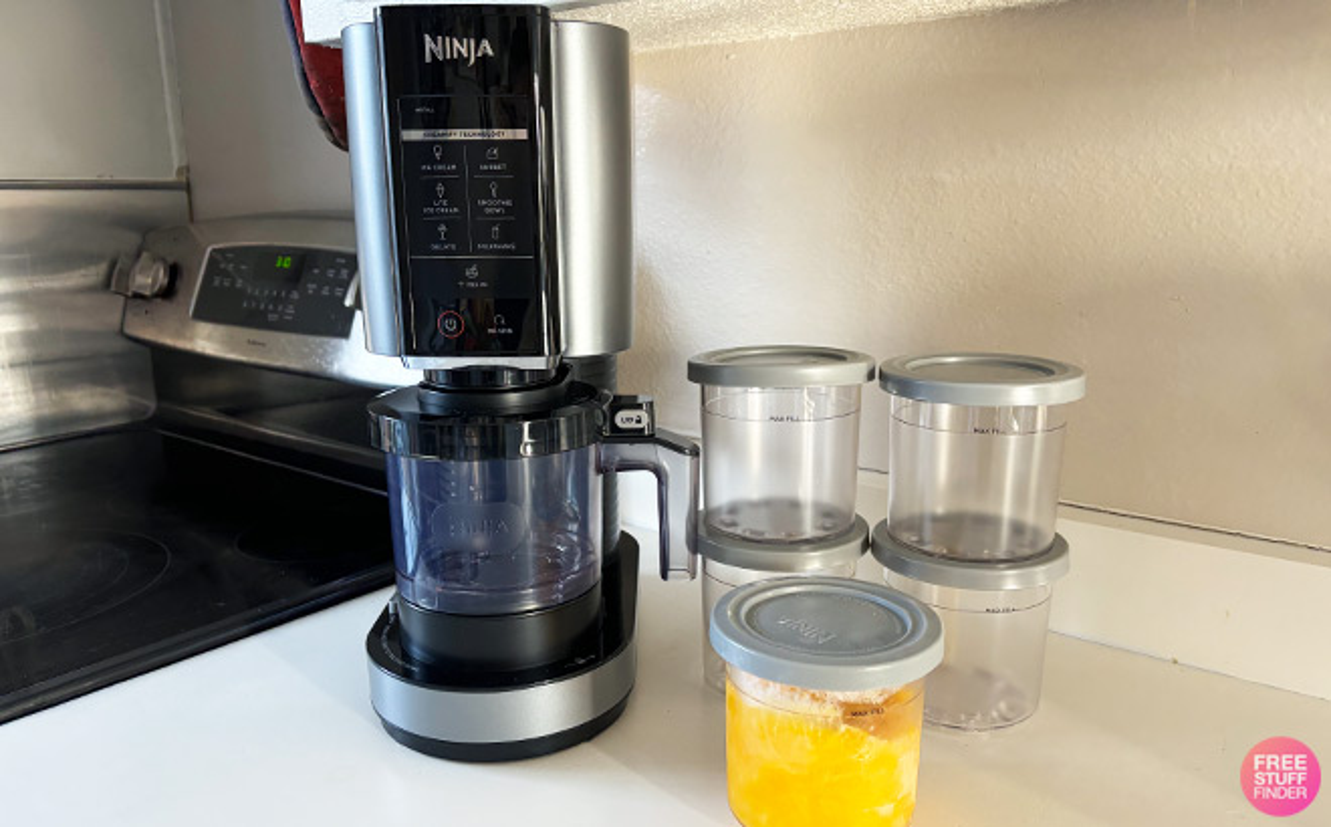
[request] Can you estimate how long the gray lid at (827,634) is?
[A] 10.8 centimeters
[B] 19.9 centimeters
[reply] [A]
[request] How about the clear storage container at (977,450), does it exceed 20 centimeters across?
[A] No
[B] Yes
[reply] [A]
[request] How far from the camera would you say the black appliance base at (515,692) is?
[A] 495.8 centimeters
[B] 65.7 centimeters
[C] 128.9 centimeters
[D] 252.8 centimeters
[reply] [B]
